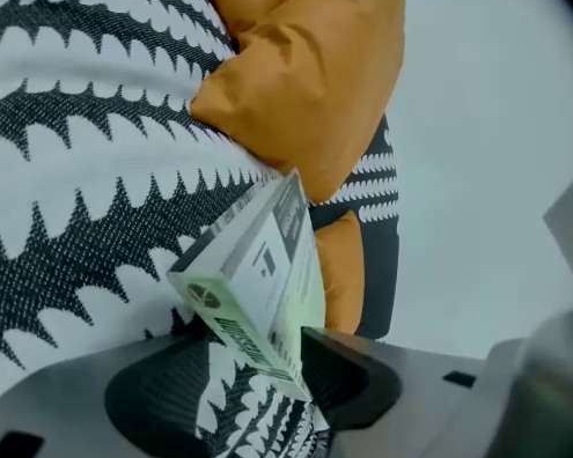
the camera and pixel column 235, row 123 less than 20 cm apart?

Yep.

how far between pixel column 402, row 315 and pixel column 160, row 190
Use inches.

Around 34.6 in.

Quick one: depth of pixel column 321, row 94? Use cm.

Roughly 13.6 cm.

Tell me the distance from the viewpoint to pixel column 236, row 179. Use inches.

Close to 5.4 in.

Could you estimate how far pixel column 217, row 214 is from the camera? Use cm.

The camera is 10.7 cm from pixel column 217, row 214.

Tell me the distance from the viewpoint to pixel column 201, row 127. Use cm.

Approximately 10.4 cm.

